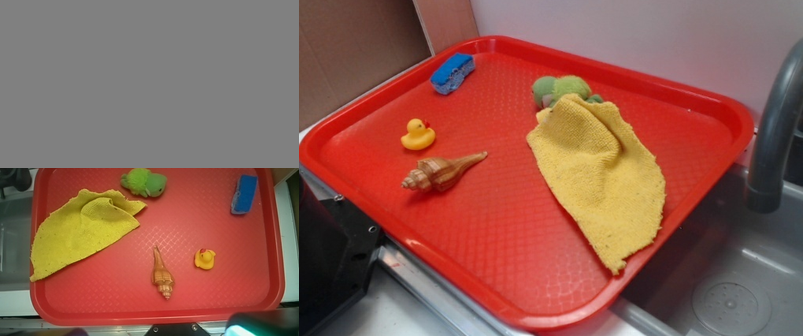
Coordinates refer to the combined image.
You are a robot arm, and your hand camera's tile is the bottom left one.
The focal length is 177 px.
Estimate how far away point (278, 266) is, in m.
0.28
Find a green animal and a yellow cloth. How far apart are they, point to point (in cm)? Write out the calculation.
Green animal: pixel (142, 182), depth: about 26.9 cm
Yellow cloth: pixel (80, 231), depth: about 27.9 cm
Gap across the image: about 12.5 cm
Depth gap = 27.9 - 26.9 = 1.0 cm
Distance = sqrt(gap across the image^2 + depth gap^2) = sqrt(12.5^2 + 1.0^2) = 12.5 cm
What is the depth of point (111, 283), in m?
0.28
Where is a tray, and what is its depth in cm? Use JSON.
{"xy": [160, 305], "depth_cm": 28.2}
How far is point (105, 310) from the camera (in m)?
0.28
